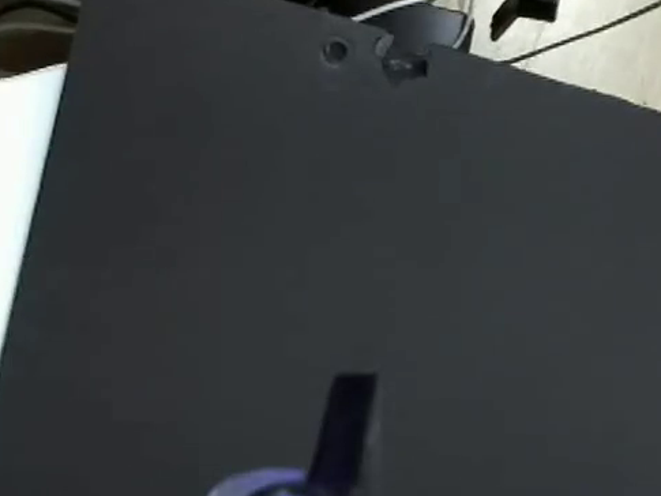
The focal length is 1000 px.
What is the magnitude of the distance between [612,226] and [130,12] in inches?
9.90

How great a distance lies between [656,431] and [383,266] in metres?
0.16

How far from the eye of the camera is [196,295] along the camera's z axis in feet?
1.60

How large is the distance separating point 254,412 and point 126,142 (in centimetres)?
14.1

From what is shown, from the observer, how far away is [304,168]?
0.49 m

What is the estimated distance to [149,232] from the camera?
1.601ft

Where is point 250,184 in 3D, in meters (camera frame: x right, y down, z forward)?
(-0.037, -0.030, 0.488)

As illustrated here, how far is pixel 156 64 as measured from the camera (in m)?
0.49

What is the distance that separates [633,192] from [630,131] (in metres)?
0.03

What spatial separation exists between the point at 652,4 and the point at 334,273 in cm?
99.3

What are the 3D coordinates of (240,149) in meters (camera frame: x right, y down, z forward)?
(-0.041, -0.046, 0.487)

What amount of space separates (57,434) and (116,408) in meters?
0.03

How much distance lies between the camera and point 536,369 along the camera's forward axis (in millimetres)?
490

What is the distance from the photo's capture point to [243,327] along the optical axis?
48.9 cm

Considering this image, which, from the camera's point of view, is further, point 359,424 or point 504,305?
point 504,305

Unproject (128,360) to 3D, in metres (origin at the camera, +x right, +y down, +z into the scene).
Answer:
(-0.094, 0.054, 0.489)

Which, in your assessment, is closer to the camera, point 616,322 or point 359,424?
point 359,424

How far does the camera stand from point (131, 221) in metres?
0.49

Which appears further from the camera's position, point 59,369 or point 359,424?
point 59,369

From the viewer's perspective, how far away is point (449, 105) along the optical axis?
488 mm

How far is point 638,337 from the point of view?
49.0 centimetres
